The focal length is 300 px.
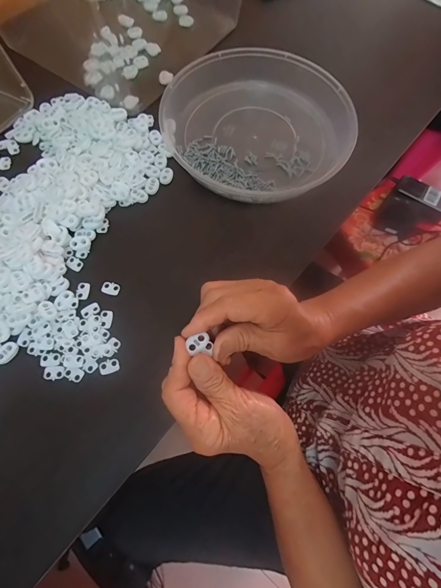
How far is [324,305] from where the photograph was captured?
0.938 ft

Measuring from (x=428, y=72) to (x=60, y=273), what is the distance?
75.5 centimetres

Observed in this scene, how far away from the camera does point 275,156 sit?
38.6 centimetres

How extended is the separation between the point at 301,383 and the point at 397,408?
0.148 metres

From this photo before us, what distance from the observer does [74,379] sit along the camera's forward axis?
0.945 feet

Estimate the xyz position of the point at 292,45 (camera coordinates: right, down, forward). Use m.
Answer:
(0.165, -0.565, 0.685)

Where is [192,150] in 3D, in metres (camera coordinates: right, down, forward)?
(-0.035, -0.184, 0.385)

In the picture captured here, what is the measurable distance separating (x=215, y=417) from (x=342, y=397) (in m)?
0.163

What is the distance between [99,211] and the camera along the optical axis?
0.333m

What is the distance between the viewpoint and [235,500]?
453 mm

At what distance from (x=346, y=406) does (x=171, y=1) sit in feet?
2.155

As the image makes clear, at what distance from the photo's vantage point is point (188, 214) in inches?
14.09

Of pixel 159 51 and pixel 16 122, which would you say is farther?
pixel 159 51

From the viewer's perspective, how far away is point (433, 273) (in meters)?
0.299

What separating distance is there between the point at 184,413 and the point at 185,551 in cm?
34.5

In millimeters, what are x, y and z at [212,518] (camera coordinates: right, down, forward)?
(-11, 330, 443)

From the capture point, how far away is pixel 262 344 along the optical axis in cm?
24.0

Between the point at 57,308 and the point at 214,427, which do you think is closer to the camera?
the point at 214,427

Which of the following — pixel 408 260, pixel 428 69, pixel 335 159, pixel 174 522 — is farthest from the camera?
pixel 428 69

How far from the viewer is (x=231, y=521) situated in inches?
17.41

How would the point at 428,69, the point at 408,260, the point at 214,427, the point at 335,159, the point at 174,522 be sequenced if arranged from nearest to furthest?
the point at 214,427 → the point at 408,260 → the point at 335,159 → the point at 174,522 → the point at 428,69

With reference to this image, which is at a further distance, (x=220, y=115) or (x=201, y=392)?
(x=220, y=115)

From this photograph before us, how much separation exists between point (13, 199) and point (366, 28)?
0.704 m
